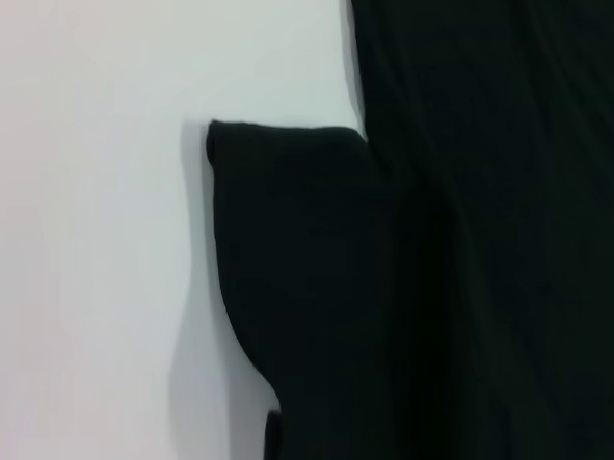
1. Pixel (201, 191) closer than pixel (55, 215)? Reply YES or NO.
NO
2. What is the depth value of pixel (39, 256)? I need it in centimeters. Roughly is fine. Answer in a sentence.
Pixel (39, 256) appears at a camera distance of 19cm.
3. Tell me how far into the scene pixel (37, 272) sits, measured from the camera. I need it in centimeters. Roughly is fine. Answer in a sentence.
The distance between the camera and pixel (37, 272) comes out to 19cm.
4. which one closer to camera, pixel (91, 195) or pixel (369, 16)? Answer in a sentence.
Between pixel (91, 195) and pixel (369, 16), the one that comes first in depth is pixel (91, 195).
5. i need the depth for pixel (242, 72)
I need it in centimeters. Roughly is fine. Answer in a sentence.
From the lens, pixel (242, 72) is about 26cm away.
